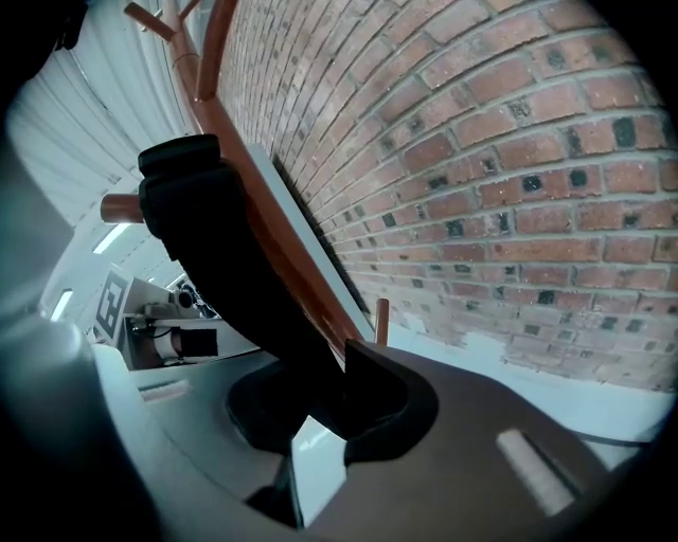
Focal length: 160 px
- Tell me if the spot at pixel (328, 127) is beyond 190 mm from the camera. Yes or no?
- yes
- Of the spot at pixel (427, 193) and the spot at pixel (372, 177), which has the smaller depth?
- the spot at pixel (427, 193)
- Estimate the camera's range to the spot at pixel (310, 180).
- 610 mm
